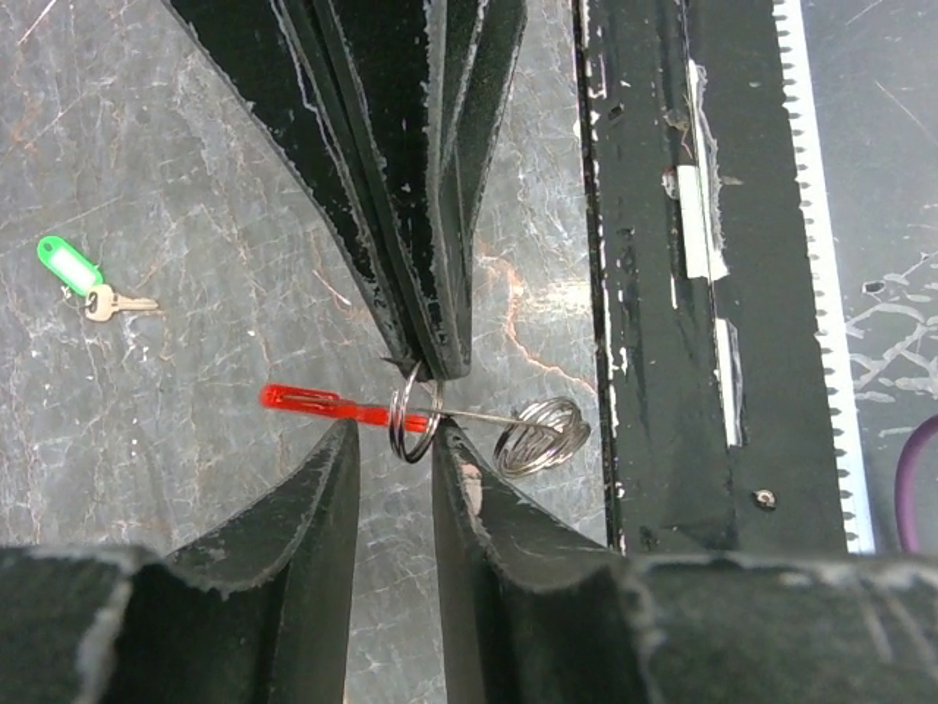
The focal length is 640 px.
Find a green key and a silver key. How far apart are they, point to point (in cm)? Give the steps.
Green key: pixel (60, 257), depth ≈ 41.7 cm
Silver key: pixel (104, 301), depth ≈ 42.5 cm
Offset in the image plane ≈ 3.8 cm
Depth offset = 42.5 - 41.7 = 0.8 cm
Distance = sqrt(offset in the image plane^2 + depth offset^2) = sqrt(3.8^2 + 0.8^2) = 3.9 cm
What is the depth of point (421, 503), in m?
0.369
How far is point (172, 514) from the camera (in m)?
0.394
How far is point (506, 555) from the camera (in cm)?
7.4
